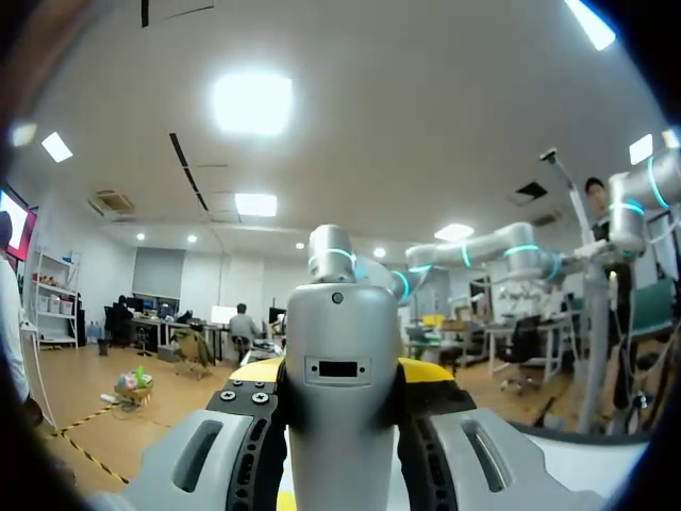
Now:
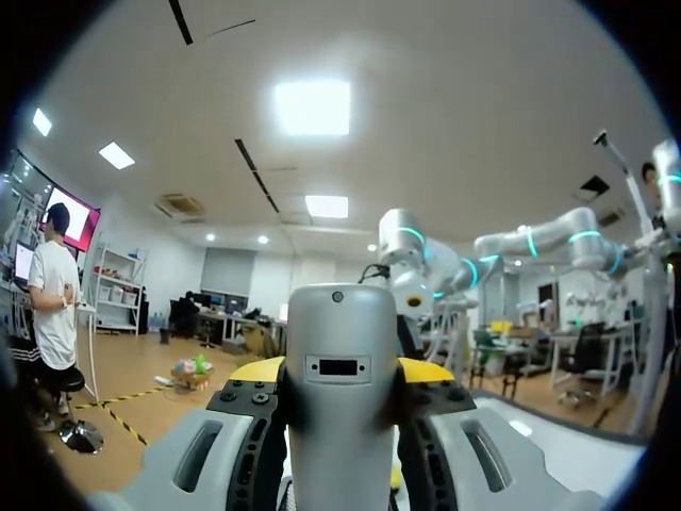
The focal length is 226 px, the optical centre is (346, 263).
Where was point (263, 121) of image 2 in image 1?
[199, 116]
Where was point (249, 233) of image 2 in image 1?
[178, 232]
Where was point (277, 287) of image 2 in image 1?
[206, 288]
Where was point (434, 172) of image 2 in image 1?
[366, 173]
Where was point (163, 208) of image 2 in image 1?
[95, 205]
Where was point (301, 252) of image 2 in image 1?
[230, 251]
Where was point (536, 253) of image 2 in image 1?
[470, 264]
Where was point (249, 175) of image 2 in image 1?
[181, 171]
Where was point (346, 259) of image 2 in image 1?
[274, 257]
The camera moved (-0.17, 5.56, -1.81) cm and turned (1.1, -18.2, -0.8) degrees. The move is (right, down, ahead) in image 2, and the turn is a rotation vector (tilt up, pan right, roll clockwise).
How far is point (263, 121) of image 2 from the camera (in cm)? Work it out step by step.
Match in image 1: (199, 116)
Lens distortion: too large to triangulate
Depth ≈ 172.1 cm
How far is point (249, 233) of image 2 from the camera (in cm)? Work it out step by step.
Match in image 1: (178, 232)
Lens distortion: too large to triangulate
Depth ≈ 433.4 cm
